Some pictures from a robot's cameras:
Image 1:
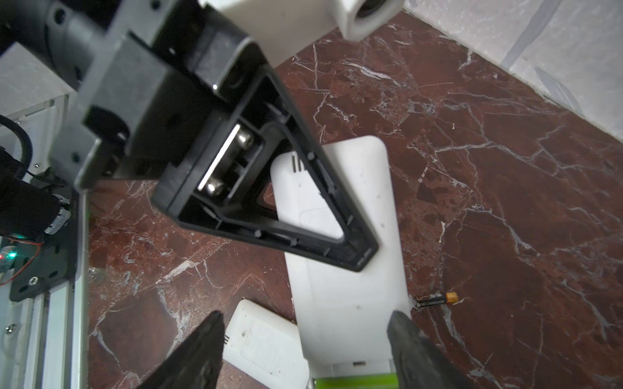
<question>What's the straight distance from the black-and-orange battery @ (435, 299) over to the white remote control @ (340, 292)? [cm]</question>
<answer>18.7 centimeters.</answer>
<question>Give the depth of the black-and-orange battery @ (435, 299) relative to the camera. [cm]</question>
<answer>22.7 centimeters.</answer>
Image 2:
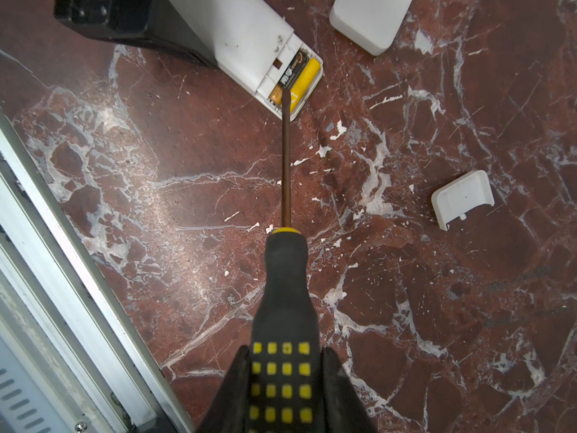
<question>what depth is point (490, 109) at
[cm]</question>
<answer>23.9 centimeters.</answer>
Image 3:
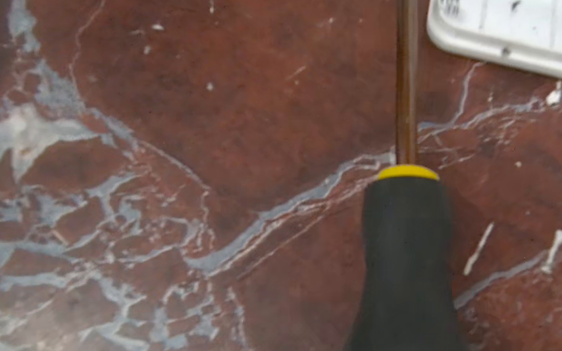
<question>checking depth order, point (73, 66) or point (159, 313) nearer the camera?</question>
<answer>Point (159, 313).</answer>
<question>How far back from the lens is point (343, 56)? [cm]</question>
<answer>13.3 centimeters.</answer>
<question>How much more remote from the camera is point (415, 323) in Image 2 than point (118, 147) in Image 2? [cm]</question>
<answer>7.1 centimeters.</answer>
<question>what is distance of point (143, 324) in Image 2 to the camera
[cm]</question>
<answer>22.1 centimeters.</answer>
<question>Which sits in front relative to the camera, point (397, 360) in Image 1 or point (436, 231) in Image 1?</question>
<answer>Point (397, 360) in Image 1.</answer>
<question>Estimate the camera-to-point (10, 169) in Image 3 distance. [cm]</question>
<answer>13.3 centimeters.</answer>
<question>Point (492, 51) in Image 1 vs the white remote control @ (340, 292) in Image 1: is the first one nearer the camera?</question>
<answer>No.</answer>
